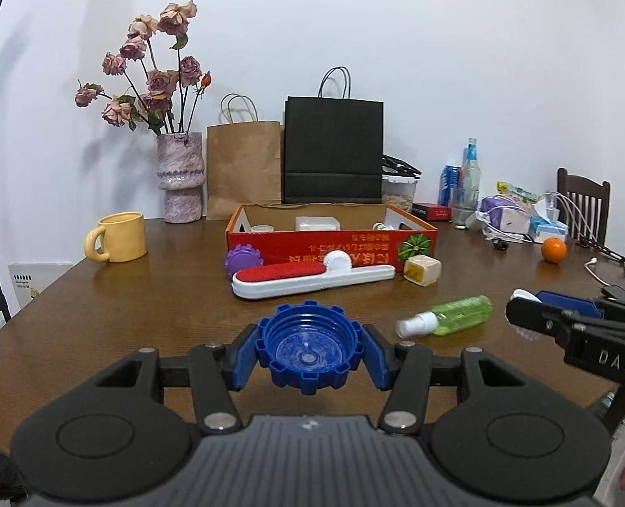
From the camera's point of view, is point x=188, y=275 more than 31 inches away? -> no
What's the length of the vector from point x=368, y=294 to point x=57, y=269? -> 44.2 inches
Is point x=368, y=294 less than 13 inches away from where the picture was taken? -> no
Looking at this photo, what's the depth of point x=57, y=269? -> 33.7 inches
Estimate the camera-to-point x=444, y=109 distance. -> 33.0 inches
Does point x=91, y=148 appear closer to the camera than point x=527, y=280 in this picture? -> no
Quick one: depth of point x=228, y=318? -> 13.6 inches
